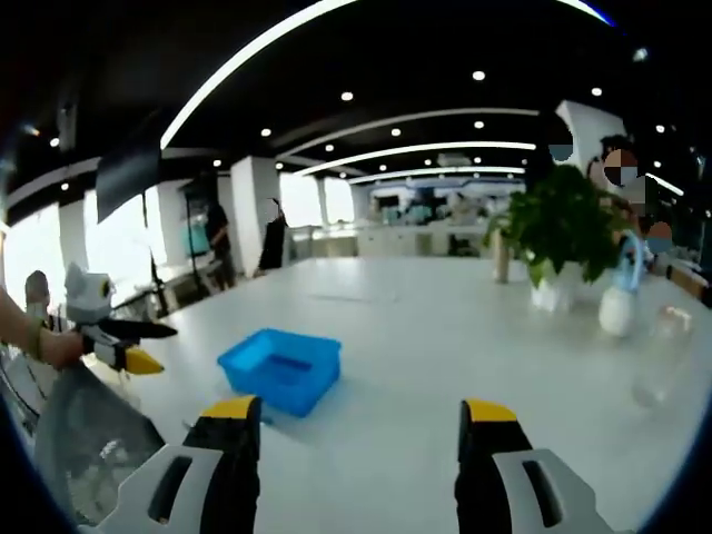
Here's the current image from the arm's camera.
Input: Please tell me the depth of the surface at (369,201) as seen from the camera.
Options: 32.5 feet | 16.7 feet
Output: 16.7 feet
Input: Find the depth of the surface at (350,94).
Options: 10.6 feet | 7.4 feet
Output: 7.4 feet
Input: I'm trying to figure out if the surface at (171,230) or the surface at (349,461) is closer to the camera. Which?
Options: the surface at (171,230) | the surface at (349,461)
Output: the surface at (349,461)
Input: Find the distance between the surface at (349,461) and the surface at (369,201).
Options: 3.9 feet | 8.3 feet | 36.7 feet | 17.4 feet
Output: 17.4 feet
